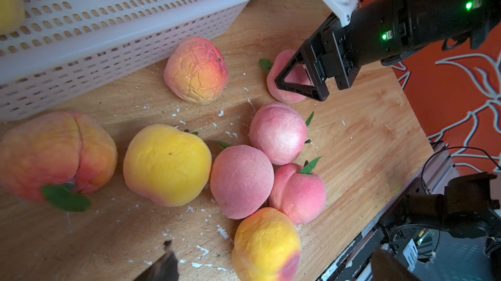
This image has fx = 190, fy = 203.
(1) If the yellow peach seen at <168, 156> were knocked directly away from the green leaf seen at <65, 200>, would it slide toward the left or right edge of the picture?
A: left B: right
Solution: B: right
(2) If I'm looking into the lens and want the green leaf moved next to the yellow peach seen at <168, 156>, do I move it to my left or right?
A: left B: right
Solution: A: left
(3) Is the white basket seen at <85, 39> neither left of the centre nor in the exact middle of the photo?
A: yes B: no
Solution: B: no
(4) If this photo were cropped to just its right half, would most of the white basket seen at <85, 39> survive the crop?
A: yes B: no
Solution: B: no
